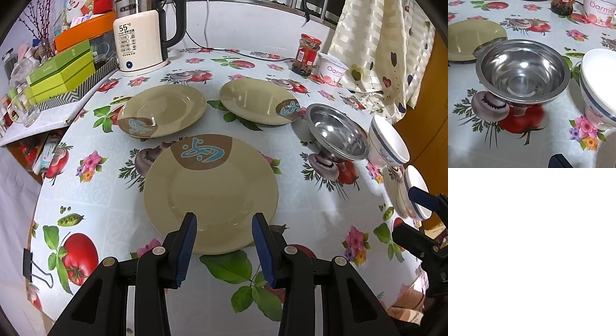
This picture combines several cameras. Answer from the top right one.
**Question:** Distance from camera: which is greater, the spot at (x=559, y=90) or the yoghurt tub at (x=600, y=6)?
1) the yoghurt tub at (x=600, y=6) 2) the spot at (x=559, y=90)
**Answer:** 1) the yoghurt tub at (x=600, y=6)

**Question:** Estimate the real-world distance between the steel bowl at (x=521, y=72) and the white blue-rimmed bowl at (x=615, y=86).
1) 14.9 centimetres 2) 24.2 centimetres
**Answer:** 1) 14.9 centimetres

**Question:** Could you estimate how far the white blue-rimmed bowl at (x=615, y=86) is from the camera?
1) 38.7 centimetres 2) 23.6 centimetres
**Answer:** 2) 23.6 centimetres

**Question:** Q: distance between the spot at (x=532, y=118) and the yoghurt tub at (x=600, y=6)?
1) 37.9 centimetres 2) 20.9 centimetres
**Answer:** 1) 37.9 centimetres

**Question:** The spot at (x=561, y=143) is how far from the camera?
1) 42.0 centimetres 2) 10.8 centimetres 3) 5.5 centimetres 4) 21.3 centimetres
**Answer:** 4) 21.3 centimetres

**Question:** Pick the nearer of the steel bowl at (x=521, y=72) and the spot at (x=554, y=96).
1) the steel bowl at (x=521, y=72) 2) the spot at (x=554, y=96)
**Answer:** 2) the spot at (x=554, y=96)

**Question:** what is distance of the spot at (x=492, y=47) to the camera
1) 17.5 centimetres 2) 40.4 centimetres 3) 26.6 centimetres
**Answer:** 3) 26.6 centimetres

